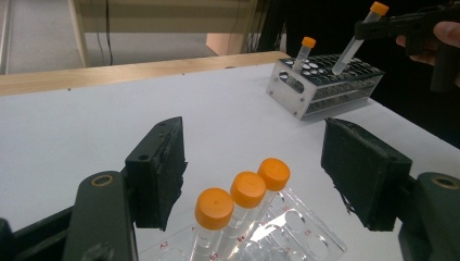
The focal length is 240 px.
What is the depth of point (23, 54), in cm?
164.1
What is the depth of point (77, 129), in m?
0.311
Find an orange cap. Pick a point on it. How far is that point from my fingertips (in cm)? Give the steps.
Where the fingertips would meet: pixel (250, 134), depth ≈ 11.2 cm
Orange cap: pixel (215, 202), depth ≈ 13.1 cm
Forward = object depth - fingertip depth = 13.1 - 11.2 = 1.9 cm
Right of the fingertips ≈ -1.8 cm
Down from the fingertips ≈ 3.8 cm
Distance = √(forward² + right² + down²) = √(1.9² + (-1.8)² + 3.8²) = 4.6 cm
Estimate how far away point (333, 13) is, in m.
1.207
